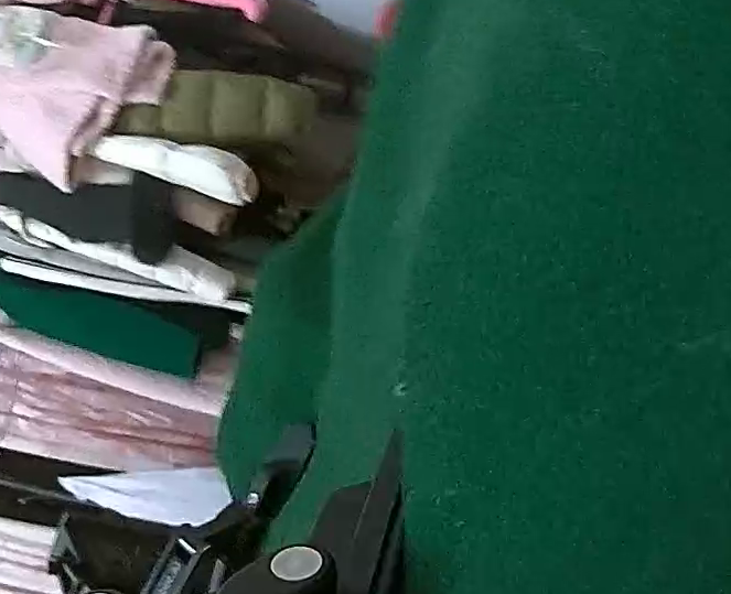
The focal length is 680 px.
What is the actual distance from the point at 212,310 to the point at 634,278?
188.0 cm

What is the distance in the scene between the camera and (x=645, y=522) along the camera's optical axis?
2.47 inches

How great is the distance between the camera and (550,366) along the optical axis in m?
0.077

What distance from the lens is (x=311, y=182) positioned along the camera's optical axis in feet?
6.871

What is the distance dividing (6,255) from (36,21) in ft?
2.246

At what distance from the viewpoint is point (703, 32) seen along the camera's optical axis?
0.065 m

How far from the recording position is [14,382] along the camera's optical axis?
216.0 cm

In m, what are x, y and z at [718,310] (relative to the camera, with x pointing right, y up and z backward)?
(0.035, -0.002, -0.061)

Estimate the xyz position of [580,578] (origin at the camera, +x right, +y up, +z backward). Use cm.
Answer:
(2.2, -3.1, -6.7)

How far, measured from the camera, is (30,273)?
184.9 cm

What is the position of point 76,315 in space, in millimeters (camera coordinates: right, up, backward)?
(-868, -61, -1878)

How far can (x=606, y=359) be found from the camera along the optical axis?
71 millimetres

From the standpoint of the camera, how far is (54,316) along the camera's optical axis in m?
1.873

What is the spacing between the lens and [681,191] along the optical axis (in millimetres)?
67
